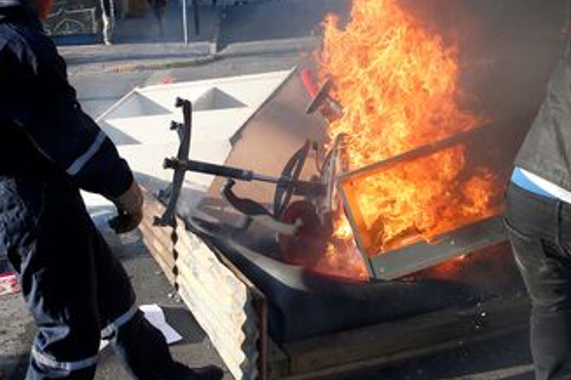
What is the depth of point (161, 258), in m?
4.572
